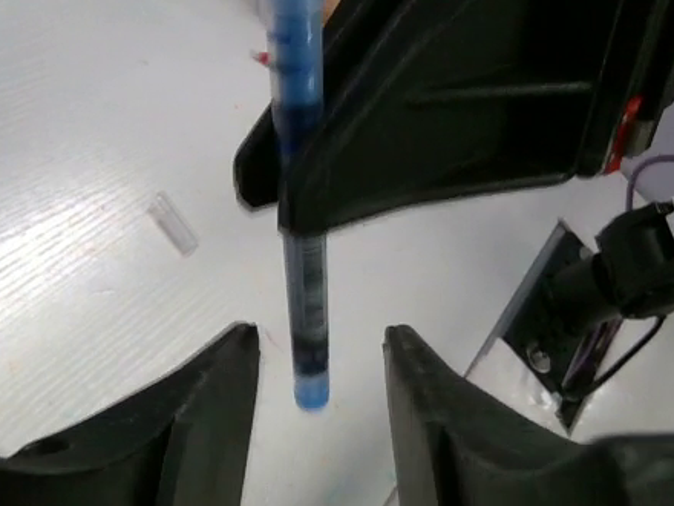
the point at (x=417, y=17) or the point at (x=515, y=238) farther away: the point at (x=515, y=238)
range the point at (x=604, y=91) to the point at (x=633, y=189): 67.3 cm
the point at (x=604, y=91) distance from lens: 13.4 cm
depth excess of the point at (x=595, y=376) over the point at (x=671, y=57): 44.9 cm
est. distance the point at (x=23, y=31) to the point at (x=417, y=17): 38.4 cm
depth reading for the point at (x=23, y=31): 40.4 cm
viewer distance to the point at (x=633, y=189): 73.3 cm
